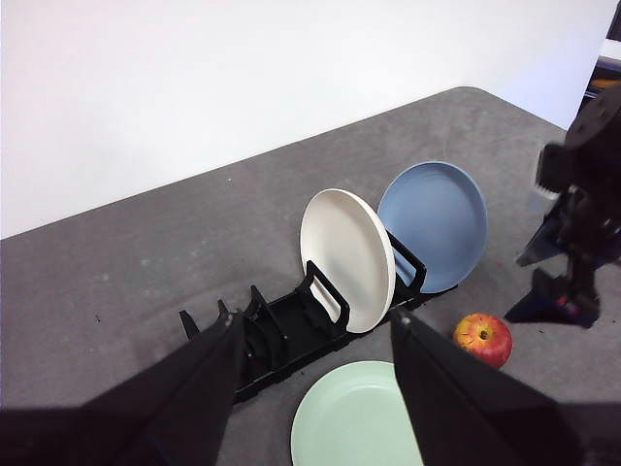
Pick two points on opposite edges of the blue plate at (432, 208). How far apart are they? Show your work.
True size ≈ 18.1 cm
Opposite edges: (409, 169), (469, 272)
Size in pixels = √((469 − 409)² + (272 − 169)²) = 119 px
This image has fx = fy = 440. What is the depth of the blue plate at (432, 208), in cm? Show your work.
Distance = focal length × true size / size in pixels = 440 × 18.1 / 119 = 66.9 cm
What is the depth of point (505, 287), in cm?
69.3
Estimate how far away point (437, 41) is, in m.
1.06
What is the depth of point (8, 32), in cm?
63.5
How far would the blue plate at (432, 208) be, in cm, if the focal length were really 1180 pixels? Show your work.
Distance = focal length × true size / size in pixels = 1180 × 18.1 / 119 = 179.5 cm
